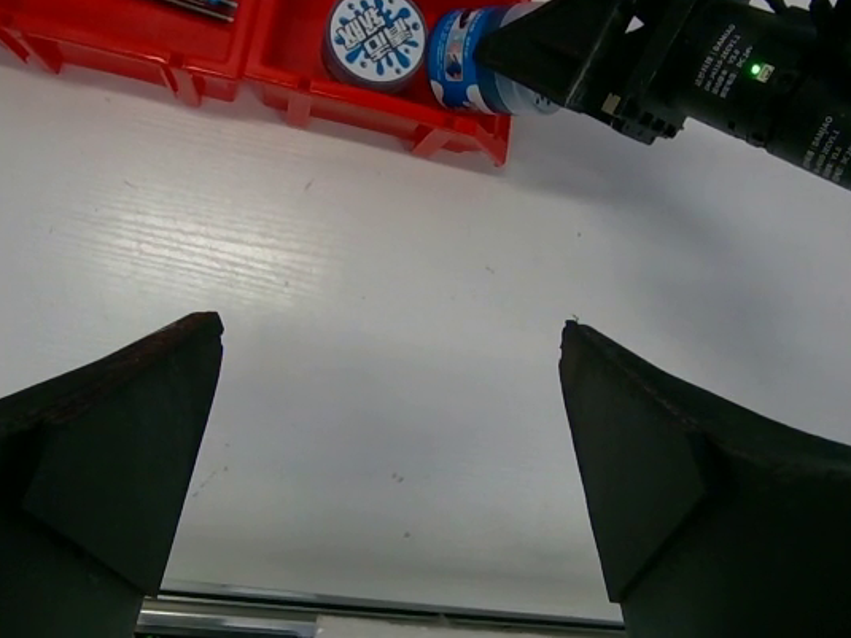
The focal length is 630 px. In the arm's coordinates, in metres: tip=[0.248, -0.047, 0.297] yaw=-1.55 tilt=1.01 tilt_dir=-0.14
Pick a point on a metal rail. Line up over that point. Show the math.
Metal rail: pixel (382, 614)
Going straight down, the gripper lands at: (301, 330)
Offset right in the picture ≈ 0.059 m
Offset up in the picture ≈ -0.193 m
Picture right, in the arm's axes = (cos(yaw), sin(yaw)) = (cos(-1.55), sin(-1.55)) = (0.021, -1.000)
Picture up, in the arm's axes = (-sin(yaw), cos(yaw)) = (1.000, 0.021)
Move = offset right · picture right + offset up · picture up = 0.059 · (0.021, -1.000) + (-0.193) · (1.000, 0.021) = (-0.192, -0.063) m
New position = tip + move = (0.248, -0.047) + (-0.192, -0.063) = (0.056, -0.110) m
Length of the move = √((-0.192)² + (-0.063)²) = 0.202 m
Lined up before moving (within 0.02 m)? 0.202 ≥ 0.02, so no
